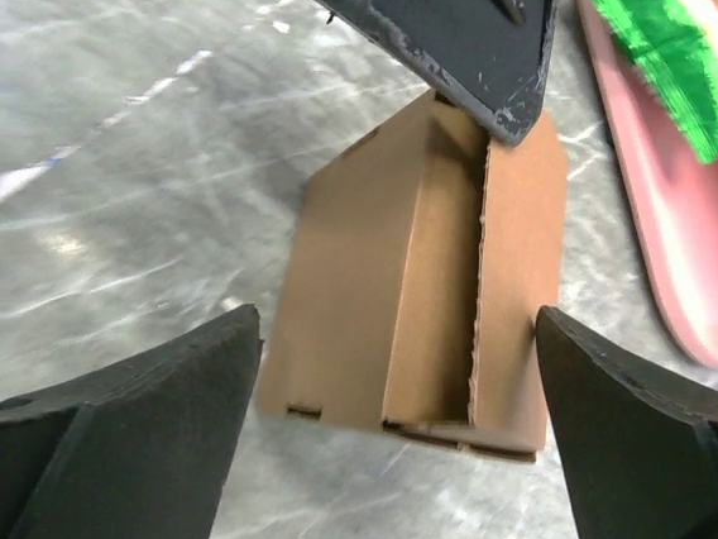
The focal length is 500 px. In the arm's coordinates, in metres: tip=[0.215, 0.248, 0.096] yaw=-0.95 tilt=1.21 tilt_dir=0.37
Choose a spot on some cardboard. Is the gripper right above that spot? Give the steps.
Cardboard: pixel (425, 265)
Spot straight below the gripper: (396, 318)
Offset right in the picture ≈ 0.000 m
Offset up in the picture ≈ 0.014 m
Picture right, in the arm's axes = (cos(yaw), sin(yaw)) = (cos(-0.95), sin(-0.95)) = (0.582, -0.813)
Picture up, in the arm's axes = (-sin(yaw), cos(yaw)) = (0.813, 0.582)
Move = offset right × picture right + offset up × picture up = 0.000 × (0.582, -0.813) + 0.014 × (0.813, 0.582) = (0.011, 0.008) m
Goal = tip + move = (0.215, 0.248) + (0.011, 0.008) = (0.226, 0.256) m
Distance to move = √(0.011² + 0.008²) = 0.014 m
Lined up (within 0.02 m)? 0.014 < 0.02, so yes
